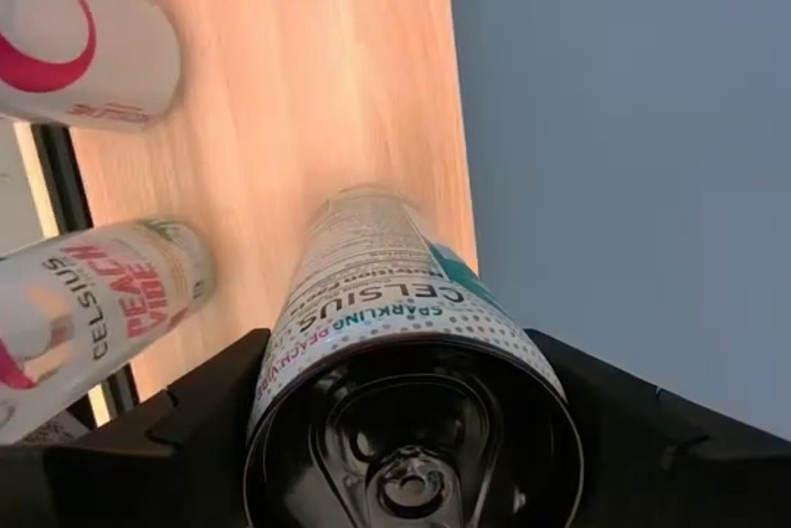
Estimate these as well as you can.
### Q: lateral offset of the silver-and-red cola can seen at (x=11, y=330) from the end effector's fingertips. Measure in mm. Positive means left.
+93

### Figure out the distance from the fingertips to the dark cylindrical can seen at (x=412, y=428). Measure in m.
0.034

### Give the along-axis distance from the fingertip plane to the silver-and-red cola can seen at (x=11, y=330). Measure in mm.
6

